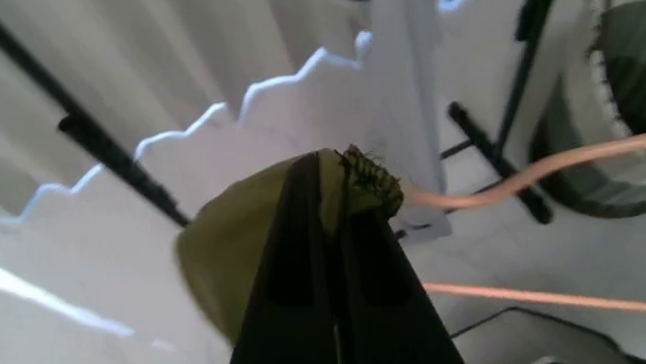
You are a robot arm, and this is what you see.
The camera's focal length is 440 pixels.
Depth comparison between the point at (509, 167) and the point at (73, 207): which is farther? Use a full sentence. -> Out of the point at (509, 167) and the point at (73, 207), the one further from the camera is the point at (73, 207).
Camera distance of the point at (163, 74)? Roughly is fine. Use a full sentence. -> From where the picture was taken, the point at (163, 74) is about 1.3 m away.
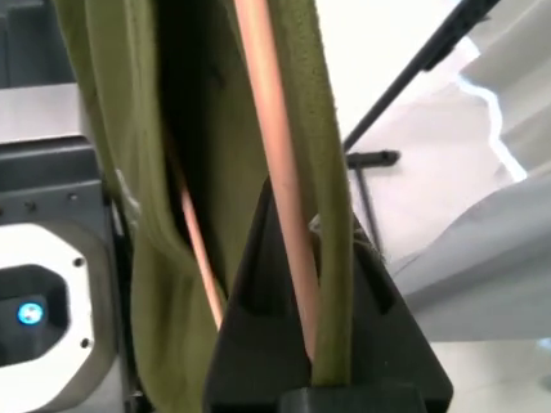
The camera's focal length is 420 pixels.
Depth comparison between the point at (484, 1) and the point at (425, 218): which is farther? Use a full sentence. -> Out of the point at (484, 1) and the point at (425, 218), the one further from the camera is the point at (425, 218).
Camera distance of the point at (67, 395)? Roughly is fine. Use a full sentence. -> From where the picture was taken, the point at (67, 395) is about 0.3 m away.
